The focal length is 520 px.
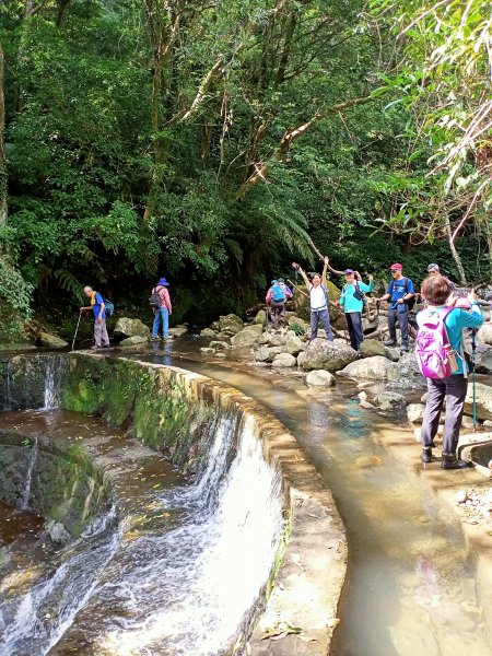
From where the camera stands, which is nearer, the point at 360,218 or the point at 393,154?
the point at 360,218

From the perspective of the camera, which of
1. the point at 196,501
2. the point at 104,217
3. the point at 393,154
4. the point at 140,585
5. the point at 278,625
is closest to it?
the point at 278,625

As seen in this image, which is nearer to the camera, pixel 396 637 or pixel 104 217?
pixel 396 637

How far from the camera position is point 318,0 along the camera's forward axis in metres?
12.0

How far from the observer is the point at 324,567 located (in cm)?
329

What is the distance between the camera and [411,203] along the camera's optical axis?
494 centimetres

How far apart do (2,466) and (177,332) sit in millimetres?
6985

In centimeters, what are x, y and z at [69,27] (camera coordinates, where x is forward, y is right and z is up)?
(1612, -551, 936)

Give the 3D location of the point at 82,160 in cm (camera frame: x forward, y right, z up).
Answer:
(1332, -421, 432)

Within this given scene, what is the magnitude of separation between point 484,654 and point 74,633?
2.78m

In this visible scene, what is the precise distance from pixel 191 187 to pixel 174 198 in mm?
750

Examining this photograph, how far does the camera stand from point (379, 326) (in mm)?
13508

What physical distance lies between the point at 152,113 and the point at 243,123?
320cm

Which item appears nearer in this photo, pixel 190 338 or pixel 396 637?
pixel 396 637

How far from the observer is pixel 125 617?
13.3ft

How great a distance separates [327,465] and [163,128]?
1099 cm

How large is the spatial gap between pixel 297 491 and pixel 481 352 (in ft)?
22.1

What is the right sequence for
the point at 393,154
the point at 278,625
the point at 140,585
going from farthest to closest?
the point at 393,154, the point at 140,585, the point at 278,625

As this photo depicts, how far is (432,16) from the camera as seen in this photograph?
4.32 meters

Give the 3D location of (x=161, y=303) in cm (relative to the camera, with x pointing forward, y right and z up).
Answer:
(1327, -218, 63)

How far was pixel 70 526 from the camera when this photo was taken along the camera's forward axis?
7.40 metres

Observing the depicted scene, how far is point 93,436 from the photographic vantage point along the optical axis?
873 centimetres

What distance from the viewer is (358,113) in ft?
43.9
